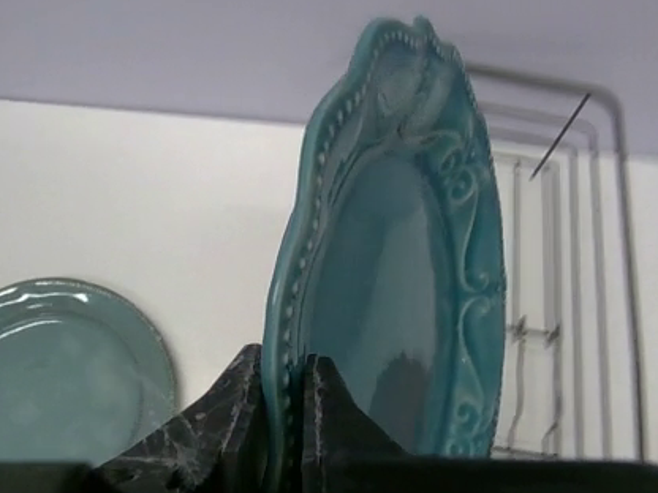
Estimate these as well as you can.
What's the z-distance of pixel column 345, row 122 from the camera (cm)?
14.1cm
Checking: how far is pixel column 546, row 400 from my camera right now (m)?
0.564m
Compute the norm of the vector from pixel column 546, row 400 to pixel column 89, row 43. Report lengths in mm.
540mm
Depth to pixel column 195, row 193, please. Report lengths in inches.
24.7in
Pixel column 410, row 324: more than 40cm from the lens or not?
nope
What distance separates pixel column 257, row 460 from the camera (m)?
0.092m
